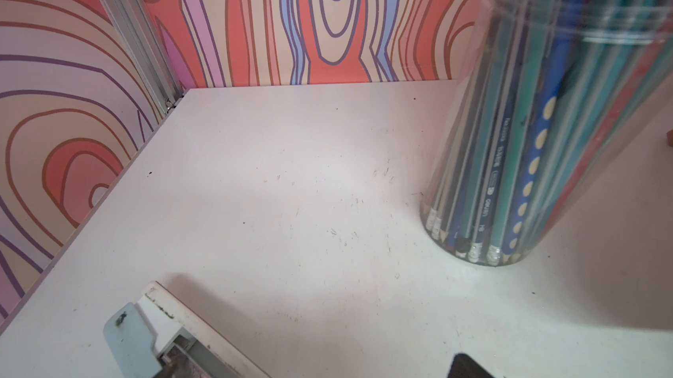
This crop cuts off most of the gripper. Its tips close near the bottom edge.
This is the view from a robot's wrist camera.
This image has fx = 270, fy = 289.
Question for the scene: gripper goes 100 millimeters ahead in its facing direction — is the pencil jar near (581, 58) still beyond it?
No.
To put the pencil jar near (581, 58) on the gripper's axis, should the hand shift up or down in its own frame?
Up.
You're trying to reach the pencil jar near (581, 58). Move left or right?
Right.
